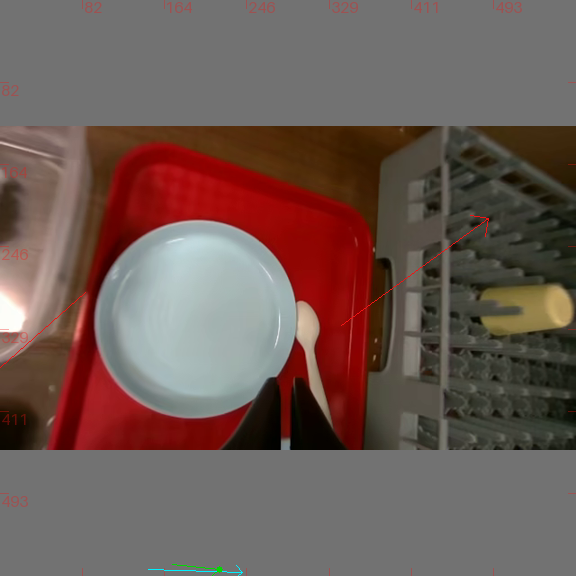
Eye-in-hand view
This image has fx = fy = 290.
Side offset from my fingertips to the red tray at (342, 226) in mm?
71 to the right
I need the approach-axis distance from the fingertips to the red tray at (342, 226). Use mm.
311
